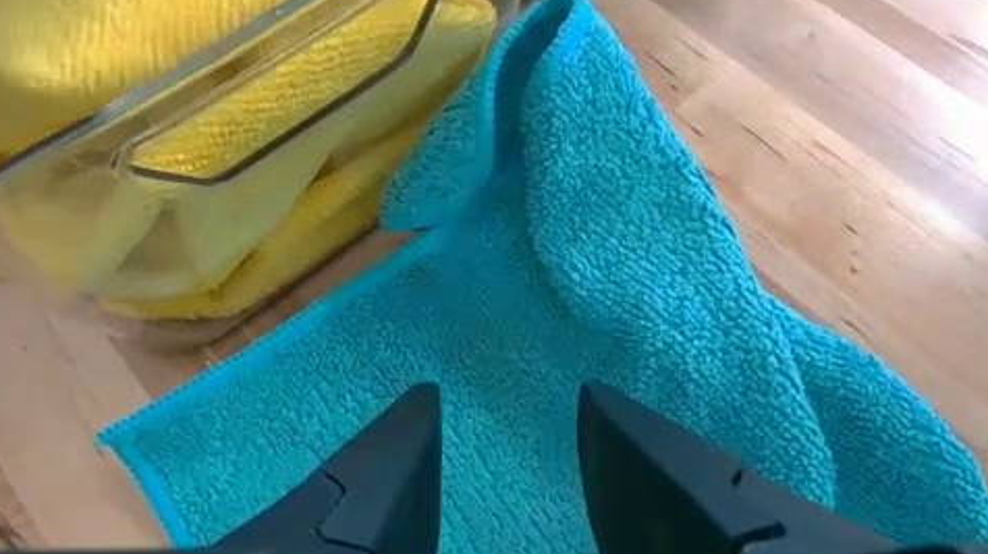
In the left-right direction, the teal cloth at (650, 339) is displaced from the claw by 0.04 m to the right.
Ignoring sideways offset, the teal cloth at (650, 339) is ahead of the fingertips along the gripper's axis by 0.07 m.
